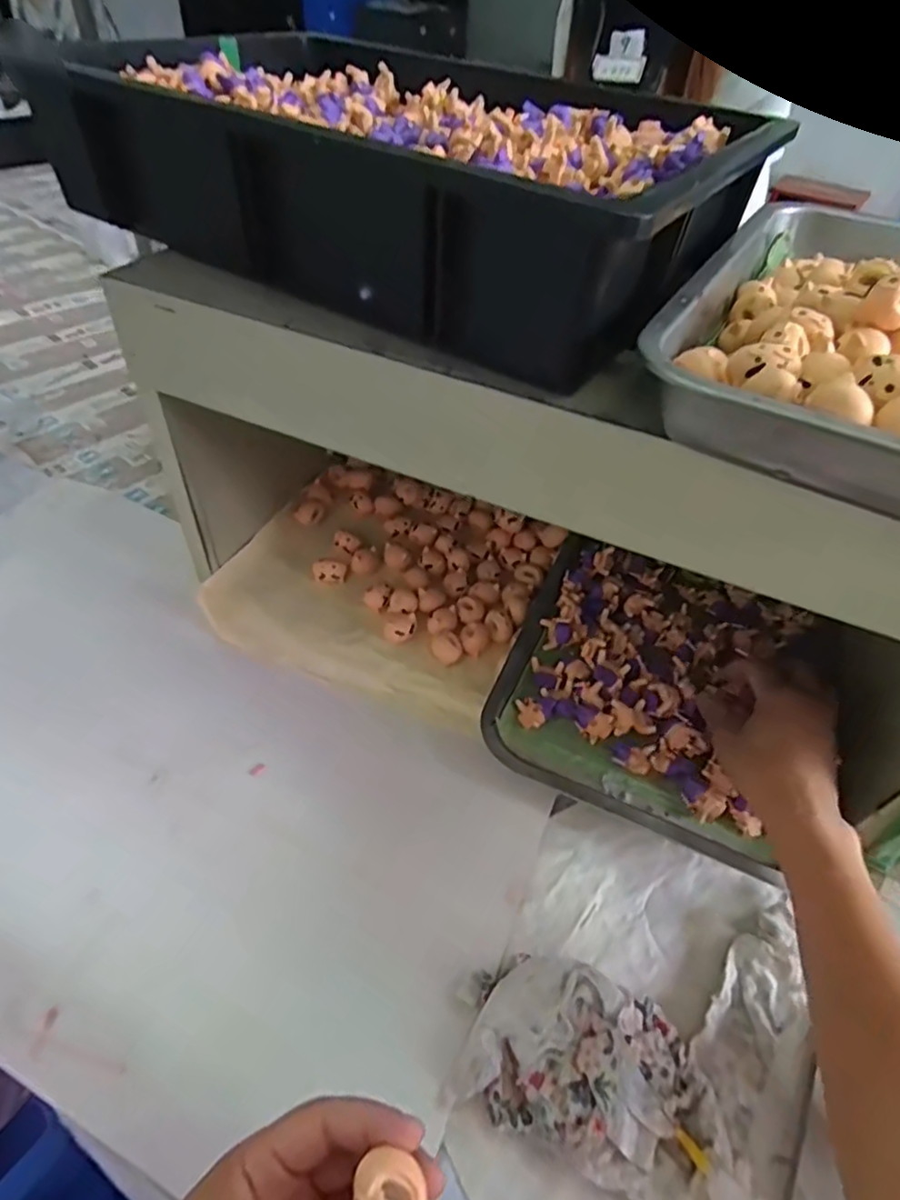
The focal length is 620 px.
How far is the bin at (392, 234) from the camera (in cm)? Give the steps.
Edges: (69, 99), (737, 225)
Real size: about 46.3 cm
Size in pixels = sqrt((737 - 69)^2 + (225 - 99)^2) = 680 px
Depth = focal length * real size / size in pixels = 620 * 46.3 / 680 = 42.2 cm
